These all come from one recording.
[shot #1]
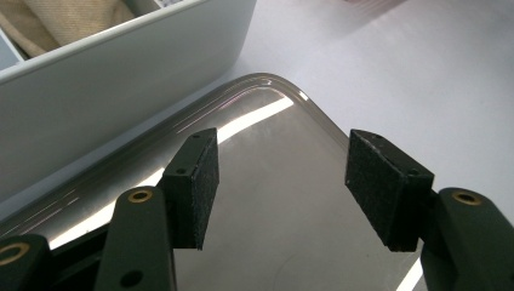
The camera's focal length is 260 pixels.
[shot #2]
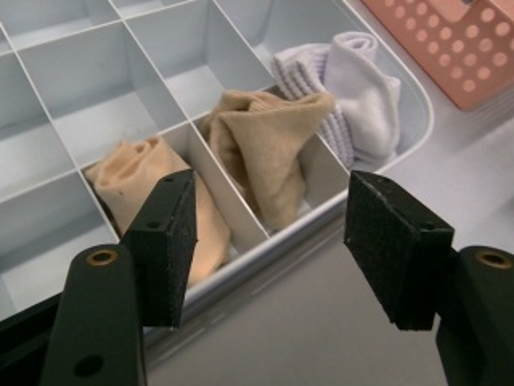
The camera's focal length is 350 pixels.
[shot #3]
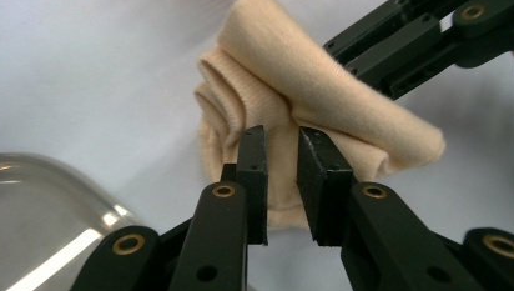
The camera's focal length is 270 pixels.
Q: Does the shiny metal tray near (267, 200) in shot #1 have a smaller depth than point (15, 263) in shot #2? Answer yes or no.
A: yes
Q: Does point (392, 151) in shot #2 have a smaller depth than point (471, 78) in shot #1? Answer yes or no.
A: yes
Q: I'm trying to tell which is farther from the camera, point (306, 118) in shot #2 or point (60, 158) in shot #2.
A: point (60, 158) in shot #2
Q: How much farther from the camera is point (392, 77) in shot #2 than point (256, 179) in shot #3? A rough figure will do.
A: 14 cm
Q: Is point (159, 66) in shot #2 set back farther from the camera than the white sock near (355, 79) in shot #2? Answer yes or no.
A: yes
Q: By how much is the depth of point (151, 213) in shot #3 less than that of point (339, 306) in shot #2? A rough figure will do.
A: 11 cm
